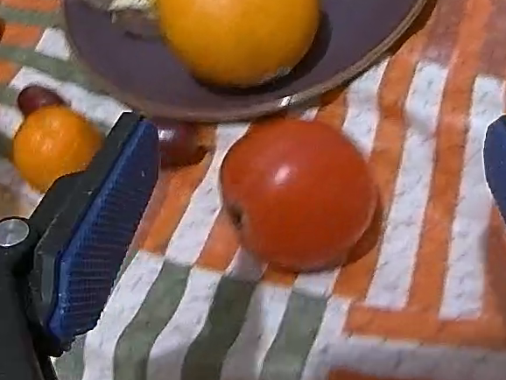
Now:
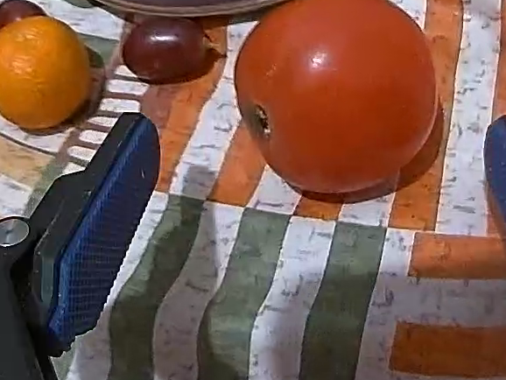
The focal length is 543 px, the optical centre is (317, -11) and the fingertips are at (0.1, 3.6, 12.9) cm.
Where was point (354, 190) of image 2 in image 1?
[307, 266]
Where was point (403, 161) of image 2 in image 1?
[347, 246]
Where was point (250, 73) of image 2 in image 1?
[231, 177]
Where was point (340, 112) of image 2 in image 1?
[299, 211]
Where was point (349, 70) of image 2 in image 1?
[306, 182]
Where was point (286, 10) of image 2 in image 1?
[262, 129]
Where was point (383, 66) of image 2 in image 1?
[327, 183]
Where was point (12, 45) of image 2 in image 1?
[41, 131]
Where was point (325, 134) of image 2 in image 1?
[287, 225]
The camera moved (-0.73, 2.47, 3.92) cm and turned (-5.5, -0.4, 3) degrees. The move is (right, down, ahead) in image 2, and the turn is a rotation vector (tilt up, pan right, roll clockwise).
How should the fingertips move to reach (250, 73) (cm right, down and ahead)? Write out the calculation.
In image 1: (231, 177)
Lens distortion: too large to triangulate
Depth by eye: about 12.4 cm
Right of the camera = (x - centre x) * depth / focal length = (250 - 317) * 12.4 / 543 = -1.5 cm
Down from the camera = (y - centre y) * depth / focal length = (73 - (-11)) * 12.4 / 543 = 1.9 cm
Offset = (right, down, depth) - fingertips = (-1.5, 1.9, 12.4) - (0.1, 3.6, 12.9) = (-1.6, -1.7, -0.5) cm
Is that point where the fingertips would close? maybe
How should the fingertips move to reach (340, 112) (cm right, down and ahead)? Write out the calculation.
In image 1: (299, 211)
Lens distortion: too large to triangulate
Depth by eye: about 11.2 cm
Right of the camera = (x - centre x) * depth / focal length = (340 - 317) * 11.2 / 543 = 0.5 cm
Down from the camera = (y - centre y) * depth / focal length = (112 - (-11)) * 11.2 / 543 = 2.5 cm
Offset = (right, down, depth) - fingertips = (0.5, 2.5, 11.2) - (0.1, 3.6, 12.9) = (0.4, -1.1, -1.7) cm
Is that point where the fingertips would close? maybe
